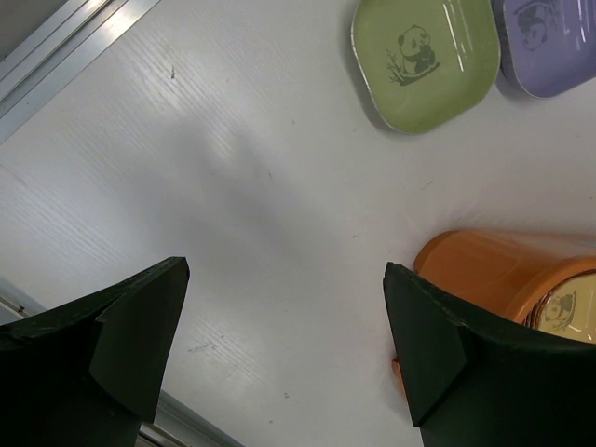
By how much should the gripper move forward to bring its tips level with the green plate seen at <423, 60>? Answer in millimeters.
about 287 mm
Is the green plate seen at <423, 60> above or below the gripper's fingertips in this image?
above
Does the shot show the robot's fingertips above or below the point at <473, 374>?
above
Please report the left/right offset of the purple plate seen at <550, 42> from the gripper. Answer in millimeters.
282 mm right
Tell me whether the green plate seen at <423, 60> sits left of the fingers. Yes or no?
no
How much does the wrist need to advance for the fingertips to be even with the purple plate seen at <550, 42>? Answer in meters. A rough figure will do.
about 0.33 m
